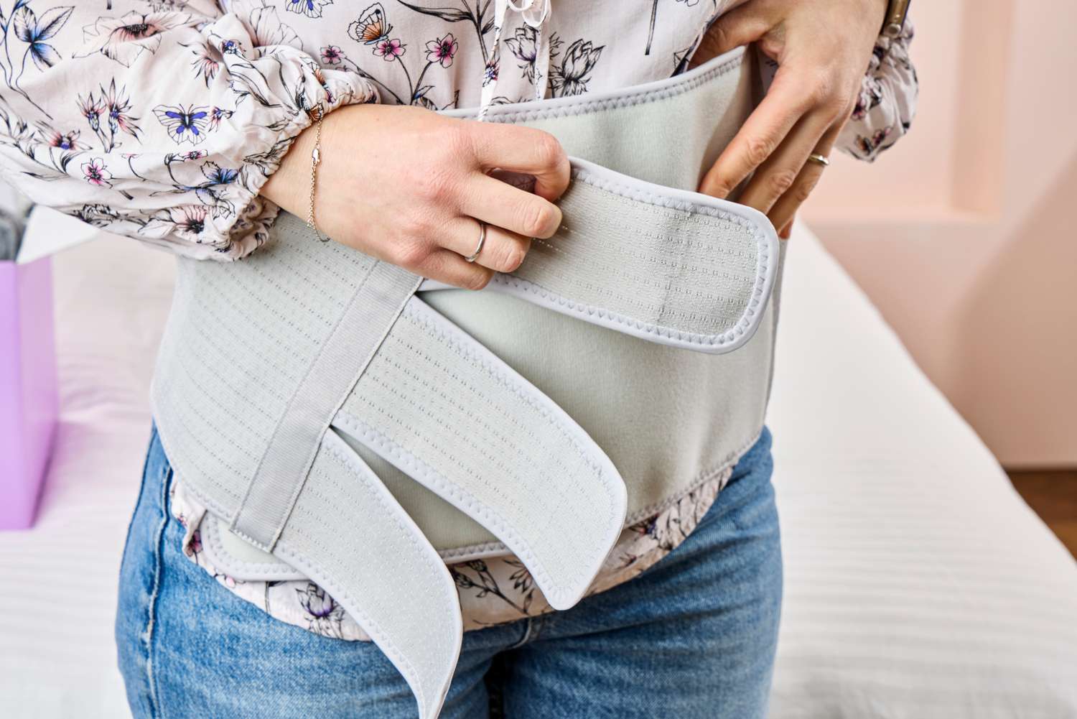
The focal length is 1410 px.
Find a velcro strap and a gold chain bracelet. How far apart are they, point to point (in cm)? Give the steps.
Velcro strap: at (652, 262), depth ≈ 65.7 cm
Gold chain bracelet: at (314, 169), depth ≈ 65.8 cm
Gap across the image ≈ 16.3 cm
Depth gap = 65.8 - 65.7 = 0.1 cm
Straight-line distance = √(gap across the image² + depth gap²) = √(16.3² + 0.1²) = 16.3 cm
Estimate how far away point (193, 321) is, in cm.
73.2
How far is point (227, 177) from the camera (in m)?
0.657
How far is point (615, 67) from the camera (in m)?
0.688
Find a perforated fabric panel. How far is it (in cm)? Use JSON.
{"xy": [489, 449], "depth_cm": 69.0}
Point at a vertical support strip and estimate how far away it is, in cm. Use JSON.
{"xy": [320, 402], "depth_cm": 68.7}
